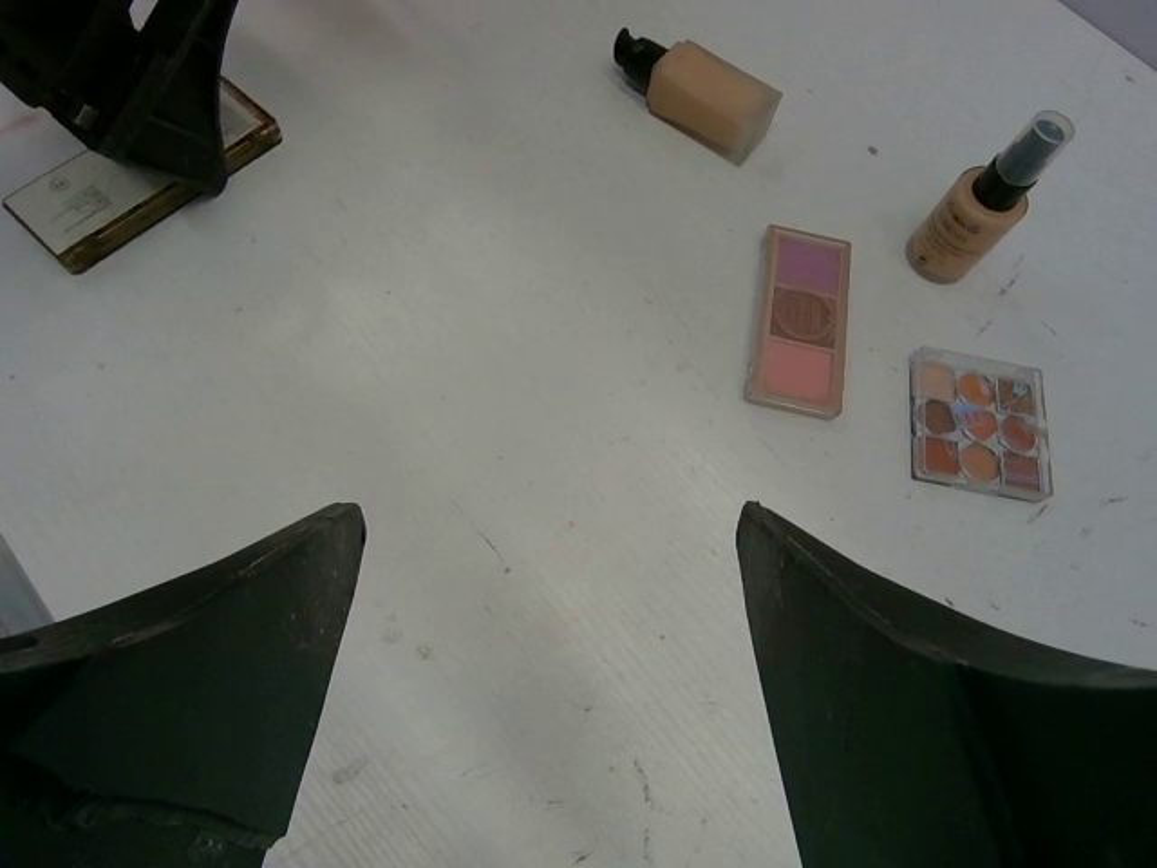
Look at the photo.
(1) Please give distance of the multi-shade palette at (978, 407) from the tan bottle at (696, 91). Give it in mm. Digits only.
Solution: 226
(2) real length of the tan bottle at (696, 91)? Give it in mm. Digits only.
Solution: 100
(3) How much distance separates the camera from the multi-shade palette at (978, 407)? Give it in mm. Digits only.
Solution: 356
